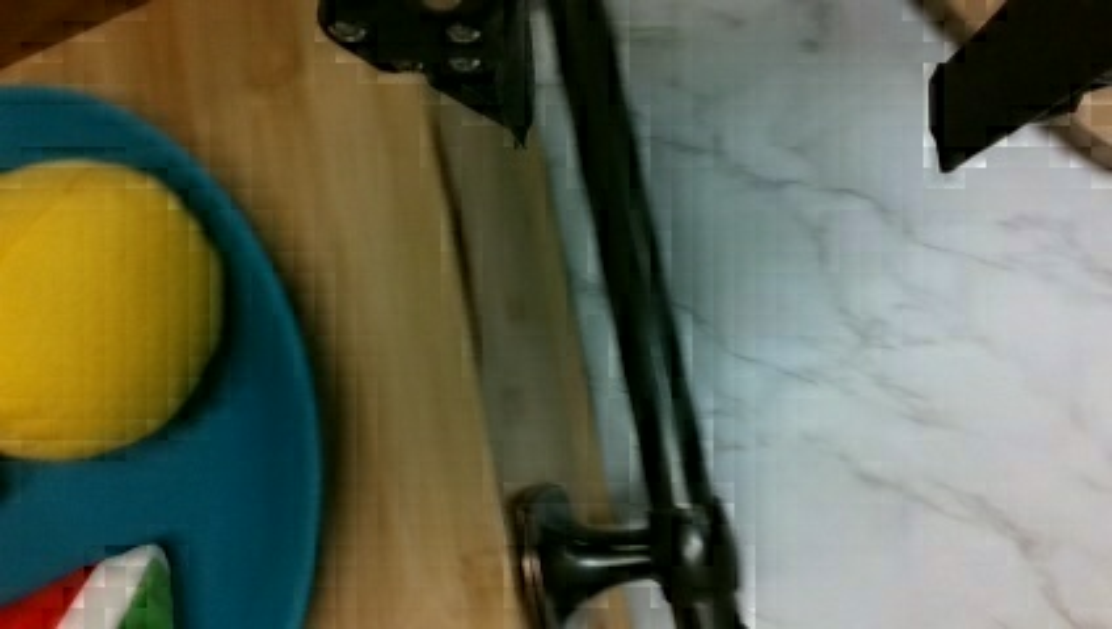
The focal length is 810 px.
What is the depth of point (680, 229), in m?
0.35
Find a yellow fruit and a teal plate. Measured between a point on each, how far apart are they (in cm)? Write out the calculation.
Yellow fruit: pixel (108, 263), depth ≈ 19.9 cm
Teal plate: pixel (205, 491), depth ≈ 25.1 cm
Difference in the image plane ≈ 6.8 cm
Depth difference = 25.1 − 19.9 = 5.2 cm
Total distance = √(difference in the image plane² + depth difference²) = √(6.8² + 5.2²) = 8.6 cm
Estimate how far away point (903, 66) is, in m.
0.33
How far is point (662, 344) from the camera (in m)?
0.26
